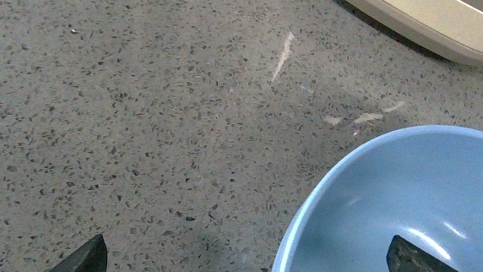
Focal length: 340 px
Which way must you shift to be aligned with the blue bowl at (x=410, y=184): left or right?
right

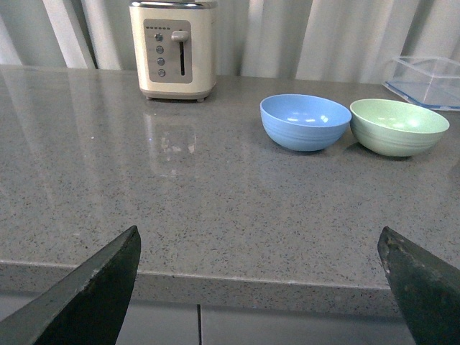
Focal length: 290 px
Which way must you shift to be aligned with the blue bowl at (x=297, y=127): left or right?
right

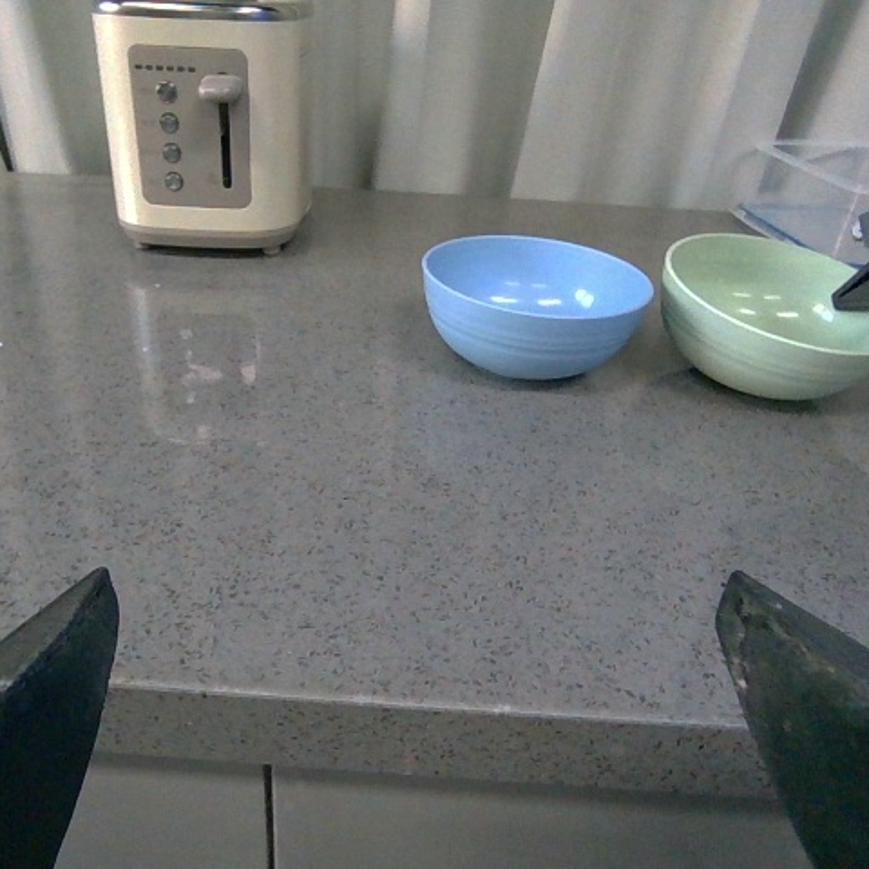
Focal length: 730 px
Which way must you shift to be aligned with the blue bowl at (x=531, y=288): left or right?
right

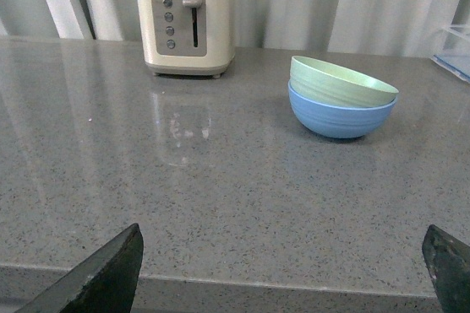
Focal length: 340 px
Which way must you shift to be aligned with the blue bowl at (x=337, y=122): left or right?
right

